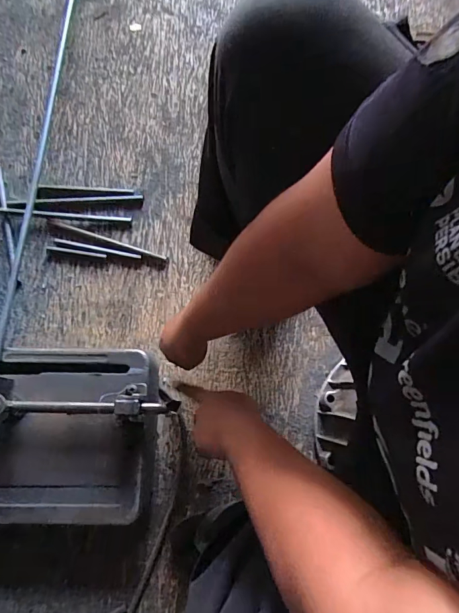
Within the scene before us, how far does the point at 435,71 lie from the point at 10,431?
2.118ft

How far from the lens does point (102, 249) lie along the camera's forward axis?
736mm

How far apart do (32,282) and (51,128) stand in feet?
1.116

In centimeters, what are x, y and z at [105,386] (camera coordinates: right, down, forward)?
(-19.2, 12.4, 60.8)

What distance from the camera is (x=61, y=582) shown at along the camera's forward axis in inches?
23.25

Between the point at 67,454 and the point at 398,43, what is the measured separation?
628mm

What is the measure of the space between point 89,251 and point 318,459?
1.794 feet

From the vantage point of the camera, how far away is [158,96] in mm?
847

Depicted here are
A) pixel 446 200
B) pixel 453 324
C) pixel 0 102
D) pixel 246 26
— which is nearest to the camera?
pixel 453 324

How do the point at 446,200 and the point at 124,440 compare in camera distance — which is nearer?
the point at 446,200

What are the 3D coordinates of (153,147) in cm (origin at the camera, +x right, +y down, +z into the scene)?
(-15.6, -32.7, 81.1)

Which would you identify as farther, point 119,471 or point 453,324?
point 119,471

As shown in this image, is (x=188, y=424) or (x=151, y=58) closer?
(x=188, y=424)

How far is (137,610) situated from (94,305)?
0.485 m

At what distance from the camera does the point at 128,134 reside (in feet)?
2.696

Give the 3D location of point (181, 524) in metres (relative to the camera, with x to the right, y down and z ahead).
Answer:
(-0.075, 0.341, 0.614)

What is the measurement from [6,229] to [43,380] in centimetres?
32.7

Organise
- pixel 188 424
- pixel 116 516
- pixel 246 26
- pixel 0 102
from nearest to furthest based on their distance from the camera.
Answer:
pixel 246 26
pixel 116 516
pixel 188 424
pixel 0 102

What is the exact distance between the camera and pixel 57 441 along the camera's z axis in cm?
58.3

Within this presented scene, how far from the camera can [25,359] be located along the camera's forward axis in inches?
24.11

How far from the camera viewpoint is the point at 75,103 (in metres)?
0.837

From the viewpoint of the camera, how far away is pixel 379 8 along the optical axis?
0.949m

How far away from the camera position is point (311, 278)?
12.37 inches
